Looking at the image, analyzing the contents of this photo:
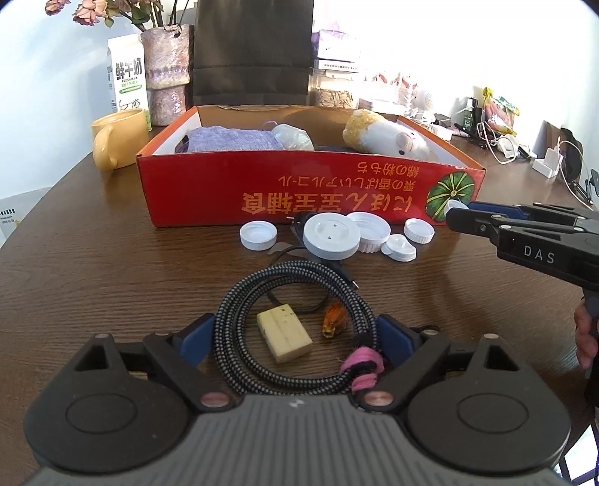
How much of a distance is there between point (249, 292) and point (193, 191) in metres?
0.11

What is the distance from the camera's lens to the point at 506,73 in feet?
2.04

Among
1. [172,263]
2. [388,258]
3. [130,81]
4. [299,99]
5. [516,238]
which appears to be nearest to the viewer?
[516,238]

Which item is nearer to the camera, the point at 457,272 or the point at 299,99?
the point at 457,272

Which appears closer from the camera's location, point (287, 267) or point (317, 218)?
point (287, 267)

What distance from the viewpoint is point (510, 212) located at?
0.17 m

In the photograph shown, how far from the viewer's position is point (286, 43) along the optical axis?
47.2 cm

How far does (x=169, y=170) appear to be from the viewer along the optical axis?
19.7 centimetres

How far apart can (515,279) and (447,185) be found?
0.380 feet

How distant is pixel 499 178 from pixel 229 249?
528mm

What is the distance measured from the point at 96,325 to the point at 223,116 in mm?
337

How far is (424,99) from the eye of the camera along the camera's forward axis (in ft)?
2.09

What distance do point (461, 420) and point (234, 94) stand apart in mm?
634

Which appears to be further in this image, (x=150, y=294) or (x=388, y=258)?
(x=388, y=258)

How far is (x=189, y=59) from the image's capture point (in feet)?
1.56

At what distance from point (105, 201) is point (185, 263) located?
0.17m

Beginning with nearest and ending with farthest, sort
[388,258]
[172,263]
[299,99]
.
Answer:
[172,263], [388,258], [299,99]

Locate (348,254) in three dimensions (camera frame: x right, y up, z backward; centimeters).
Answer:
(3.4, -0.3, -18.4)

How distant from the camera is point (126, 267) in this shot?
0.636 ft

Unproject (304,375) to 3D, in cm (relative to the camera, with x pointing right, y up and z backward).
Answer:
(0.4, -6.9, -14.1)

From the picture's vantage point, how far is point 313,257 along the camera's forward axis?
0.20m

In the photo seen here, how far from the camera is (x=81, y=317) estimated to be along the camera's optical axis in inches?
5.92

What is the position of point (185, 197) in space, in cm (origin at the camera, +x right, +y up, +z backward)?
(-9.2, 4.3, -21.6)
